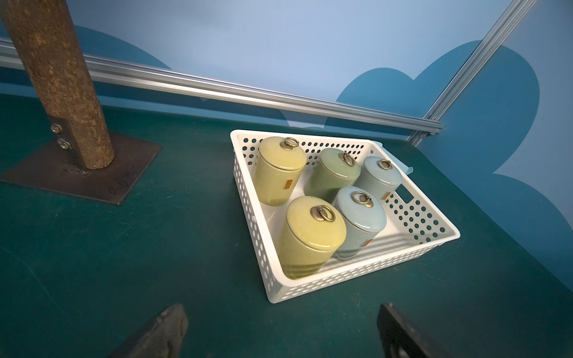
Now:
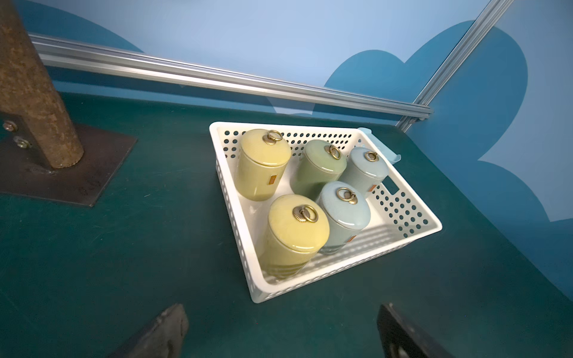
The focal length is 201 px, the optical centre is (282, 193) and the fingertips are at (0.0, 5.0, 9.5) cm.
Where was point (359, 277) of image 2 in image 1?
[375, 283]
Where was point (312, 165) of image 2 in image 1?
[326, 171]
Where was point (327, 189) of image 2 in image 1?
[343, 193]
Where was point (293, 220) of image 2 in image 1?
[311, 218]
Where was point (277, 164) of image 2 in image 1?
[294, 168]
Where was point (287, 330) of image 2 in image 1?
[304, 332]
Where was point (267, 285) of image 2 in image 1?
[287, 279]
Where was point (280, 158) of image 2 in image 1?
[296, 163]
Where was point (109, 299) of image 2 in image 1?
[133, 291]
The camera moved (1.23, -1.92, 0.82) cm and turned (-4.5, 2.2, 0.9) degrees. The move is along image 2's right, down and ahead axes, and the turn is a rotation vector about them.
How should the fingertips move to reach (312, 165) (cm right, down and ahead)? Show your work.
Same point in image 1: (326, 171)
Lens distortion: small
Without the rotation = (326, 171) rotated by (4.5, -2.2, -0.9) degrees = (318, 154)
Parallax in y = 154 − 165 = -11 px
Pixels from centre = 154 − 193 = -39 px
Depth = (focal length × move down − pixels from centre × move ahead) ÷ parallax = (201 × (-1.92) − (-39) × 0.82) ÷ (-11) = (-385.92 − (-31.98)) ÷ (-11) = -353.94 ÷ (-11) = 32.2 cm
Right of the camera ≈ 4.8 cm
Down from the camera ≈ -4.2 cm
Offset = (right, down, depth) − fingertips = (4.8, -4.2, 32.2) − (0.0, 5.0, 9.5) = (4.8, -9.2, 22.7) cm
If I closed now, would that point be between the fingertips? no
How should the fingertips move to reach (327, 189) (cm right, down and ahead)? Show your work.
Same point in image 1: (343, 193)
Lens distortion: small
Without the rotation = (343, 193) rotated by (4.5, -2.2, -0.9) degrees = (335, 176)
Parallax in y = 176 − 189 = -13 px
Pixels from centre = 176 − 193 = -17 px
Depth = (focal length × move down − pixels from centre × move ahead) ÷ parallax = (201 × (-1.92) − (-17) × 0.82) ÷ (-13) = (-385.92 − (-13.94)) ÷ (-13) = -371.98 ÷ (-13) = 28.6 cm
Right of the camera = (x − centre x) × depth ÷ focal length = (327 − 282) × 28.6 ÷ 201 = 6.4 cm
Down from the camera = (y − centre y) × depth ÷ focal length = (189 − 193) × 28.6 ÷ 201 = -0.6 cm
Offset = (right, down, depth) − fingertips = (6.4, -0.6, 28.6) − (0.0, 5.0, 9.5) = (6.4, -5.6, 19.1) cm
If I closed now, would that point be between the fingertips? no
